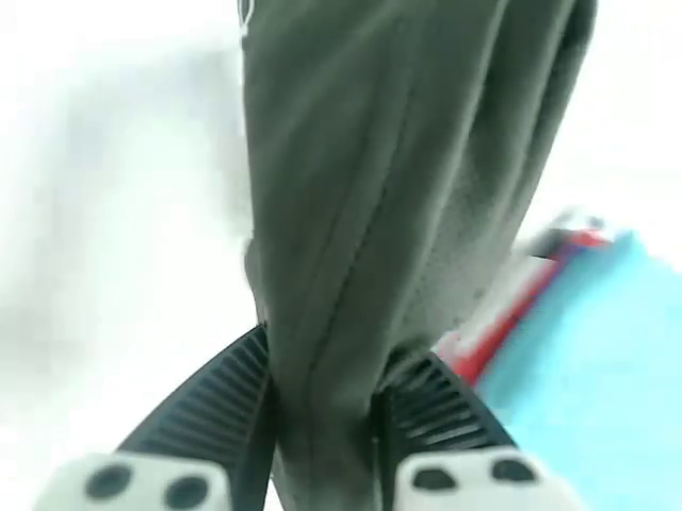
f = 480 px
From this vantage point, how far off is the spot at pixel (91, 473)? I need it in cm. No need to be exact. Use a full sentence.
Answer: From the viewpoint of this photo, the spot at pixel (91, 473) is 7 cm away.
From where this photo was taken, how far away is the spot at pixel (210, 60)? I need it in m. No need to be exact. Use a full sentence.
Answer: The spot at pixel (210, 60) sits 0.26 m from the camera.
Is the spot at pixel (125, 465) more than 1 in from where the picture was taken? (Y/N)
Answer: Y.
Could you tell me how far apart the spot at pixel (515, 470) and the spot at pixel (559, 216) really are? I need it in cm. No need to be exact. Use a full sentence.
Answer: In the real scene, the spot at pixel (515, 470) and the spot at pixel (559, 216) are separated by 24 cm, point to point.
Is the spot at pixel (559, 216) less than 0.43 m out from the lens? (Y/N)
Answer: Y.
